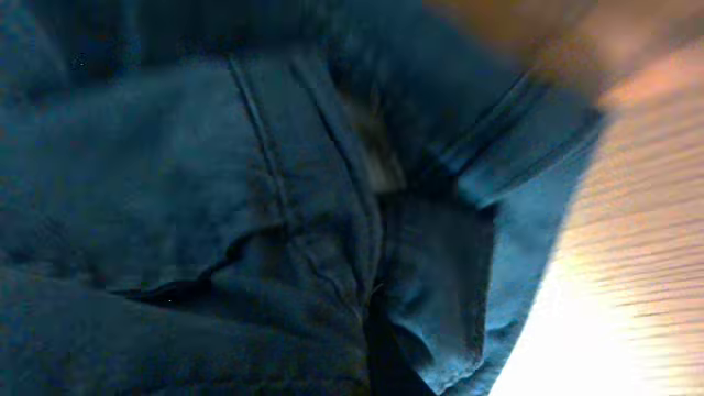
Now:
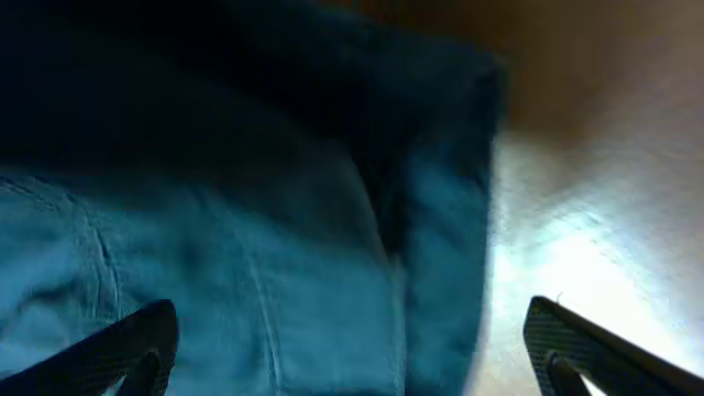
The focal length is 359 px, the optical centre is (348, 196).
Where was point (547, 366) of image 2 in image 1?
on the gripper
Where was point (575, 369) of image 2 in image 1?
on the gripper
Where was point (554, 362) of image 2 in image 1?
on the gripper
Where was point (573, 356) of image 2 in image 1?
on the gripper
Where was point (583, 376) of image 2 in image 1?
on the gripper
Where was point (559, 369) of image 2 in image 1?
on the gripper
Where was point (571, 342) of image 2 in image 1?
on the gripper
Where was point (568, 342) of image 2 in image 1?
on the gripper
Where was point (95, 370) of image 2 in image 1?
on the gripper
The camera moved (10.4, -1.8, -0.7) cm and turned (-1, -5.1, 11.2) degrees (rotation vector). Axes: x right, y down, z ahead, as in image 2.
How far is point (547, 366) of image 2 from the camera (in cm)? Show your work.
In image 1: it moves with the camera, so can't triangulate
Estimated depth: about 8.3 cm
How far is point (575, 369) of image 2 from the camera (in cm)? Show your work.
In image 1: it moves with the camera, so can't triangulate
Estimated depth: about 7.3 cm
